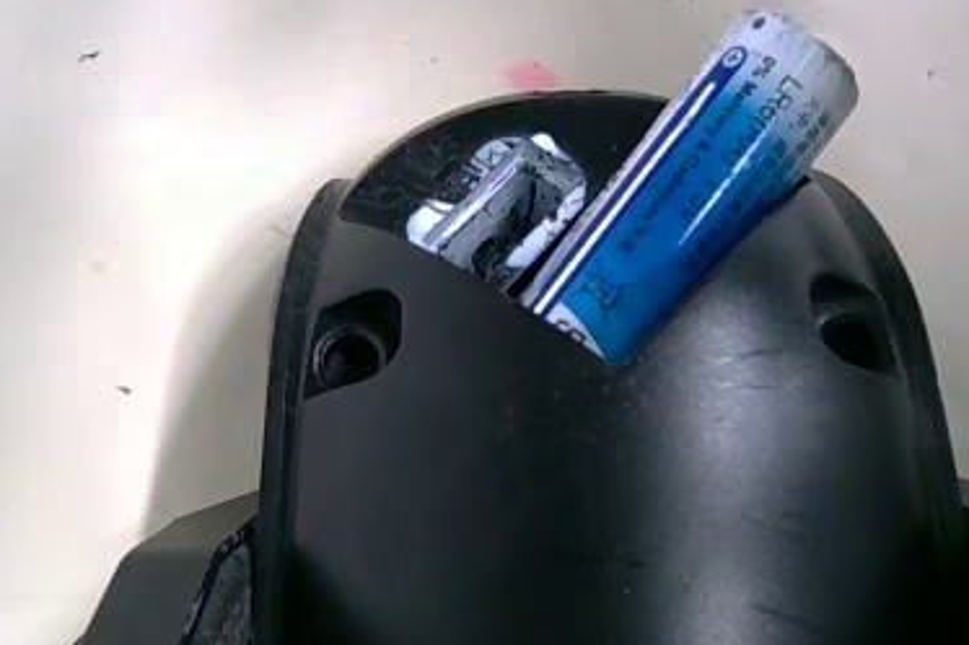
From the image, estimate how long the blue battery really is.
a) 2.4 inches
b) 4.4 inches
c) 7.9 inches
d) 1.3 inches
d) 1.3 inches

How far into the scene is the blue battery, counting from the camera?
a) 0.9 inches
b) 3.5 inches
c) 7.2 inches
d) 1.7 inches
b) 3.5 inches

